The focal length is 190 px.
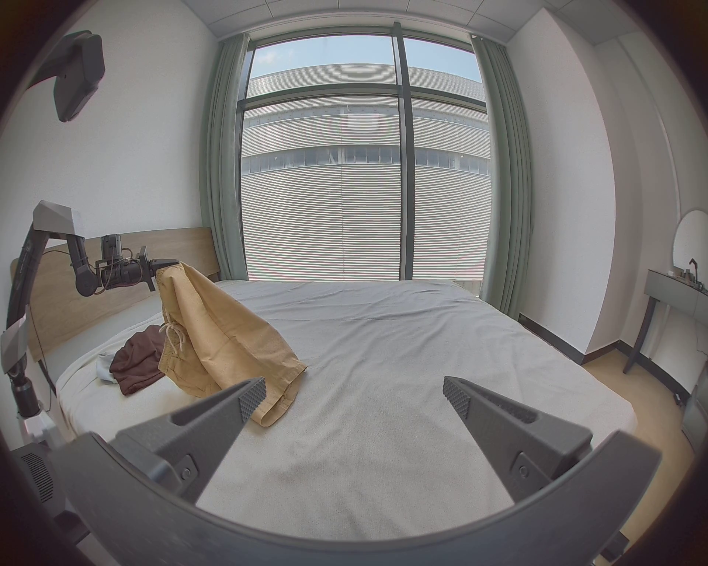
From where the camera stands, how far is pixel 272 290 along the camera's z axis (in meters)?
1.249

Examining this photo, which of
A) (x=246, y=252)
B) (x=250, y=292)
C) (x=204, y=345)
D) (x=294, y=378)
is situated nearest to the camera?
(x=204, y=345)

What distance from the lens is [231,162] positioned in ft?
4.007

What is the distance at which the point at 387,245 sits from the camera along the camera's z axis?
1.580 m

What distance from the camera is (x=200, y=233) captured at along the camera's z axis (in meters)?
1.253

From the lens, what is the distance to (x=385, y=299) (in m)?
1.078

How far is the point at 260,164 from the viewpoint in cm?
139.4

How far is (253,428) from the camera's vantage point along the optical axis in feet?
1.049

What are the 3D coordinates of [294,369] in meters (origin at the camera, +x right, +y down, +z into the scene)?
(-0.154, 0.225, 0.461)

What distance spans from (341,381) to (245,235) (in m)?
1.558

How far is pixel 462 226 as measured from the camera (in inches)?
55.64

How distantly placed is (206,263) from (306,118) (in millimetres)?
1474

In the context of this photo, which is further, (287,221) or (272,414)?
(287,221)

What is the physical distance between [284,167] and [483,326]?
1763mm

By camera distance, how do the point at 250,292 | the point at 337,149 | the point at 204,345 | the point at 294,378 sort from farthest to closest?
the point at 337,149
the point at 250,292
the point at 294,378
the point at 204,345

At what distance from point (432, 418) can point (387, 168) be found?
1.641 meters

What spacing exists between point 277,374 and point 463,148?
1.942 meters

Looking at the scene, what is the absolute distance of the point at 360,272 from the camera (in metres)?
1.631

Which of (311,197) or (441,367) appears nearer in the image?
(441,367)

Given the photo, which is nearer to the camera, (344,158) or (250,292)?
(250,292)

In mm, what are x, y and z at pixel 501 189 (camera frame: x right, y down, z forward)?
(1181, -743, 1183)

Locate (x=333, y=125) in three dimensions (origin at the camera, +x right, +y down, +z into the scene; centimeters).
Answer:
(-16.8, -132.0, 132.0)

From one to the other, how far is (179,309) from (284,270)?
4.213ft
